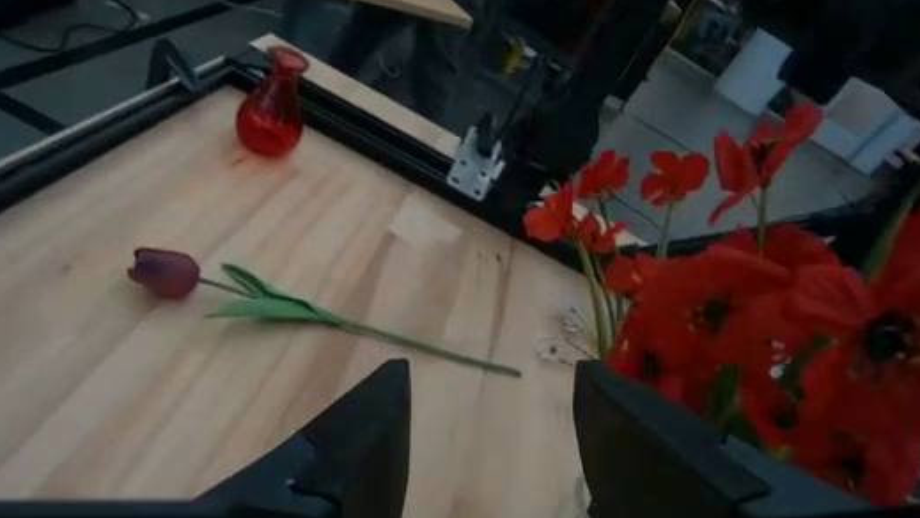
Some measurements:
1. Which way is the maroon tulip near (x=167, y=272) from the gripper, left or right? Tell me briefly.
Going by the photo, left.
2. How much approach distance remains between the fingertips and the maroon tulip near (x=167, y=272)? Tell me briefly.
Approx. 30 centimetres.
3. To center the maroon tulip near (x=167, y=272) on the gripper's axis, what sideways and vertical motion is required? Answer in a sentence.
You'd move 22 centimetres to the left and 7 centimetres down.
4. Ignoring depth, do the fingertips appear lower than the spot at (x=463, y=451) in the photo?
No.
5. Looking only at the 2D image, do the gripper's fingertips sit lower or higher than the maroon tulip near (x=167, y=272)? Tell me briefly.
The gripper's fingertips are lower in the 2D image.
